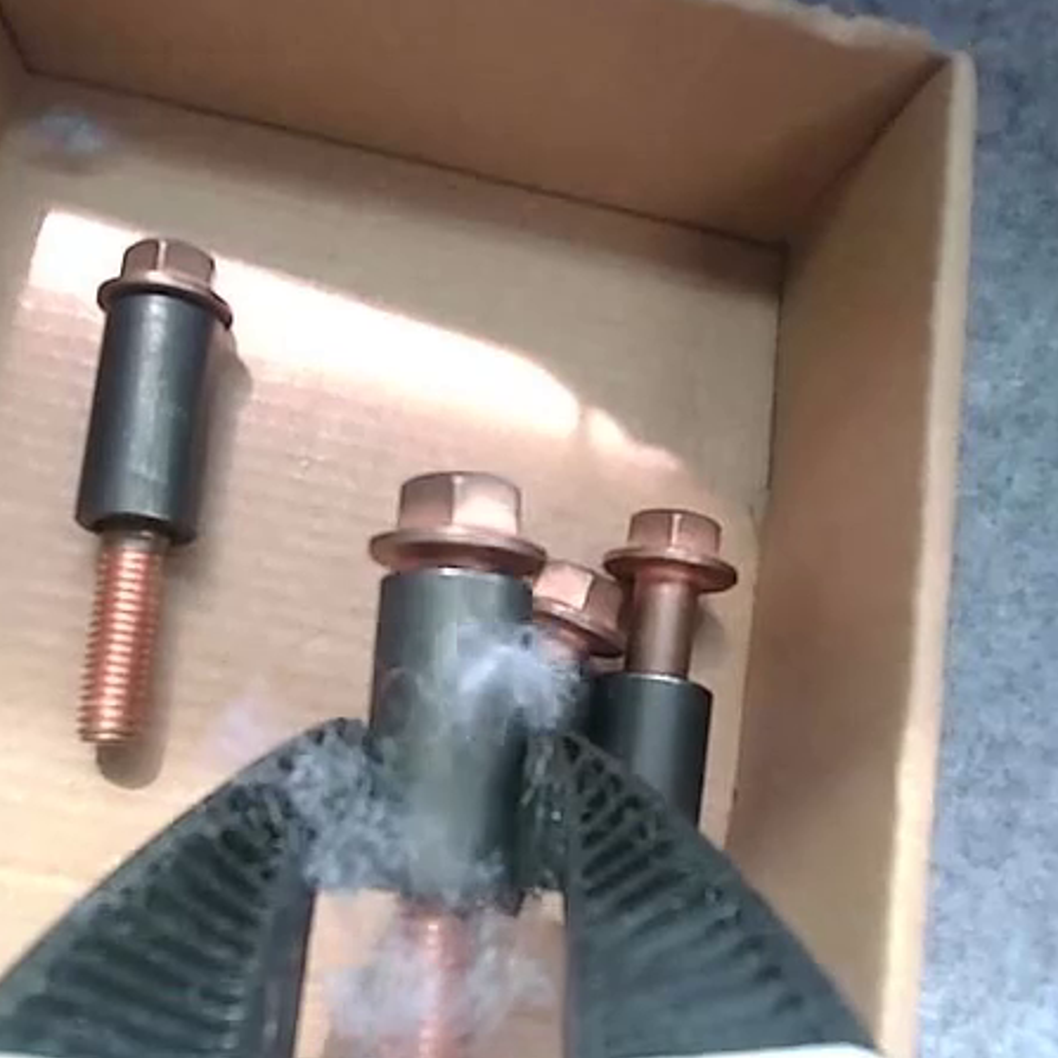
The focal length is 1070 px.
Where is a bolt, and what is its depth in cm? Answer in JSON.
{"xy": [671, 564], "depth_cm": 15.9}
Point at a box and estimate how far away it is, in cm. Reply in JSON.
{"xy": [618, 244], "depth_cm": 19.1}
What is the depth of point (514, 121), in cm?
17.4
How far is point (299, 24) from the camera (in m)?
0.161
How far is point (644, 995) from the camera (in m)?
0.083
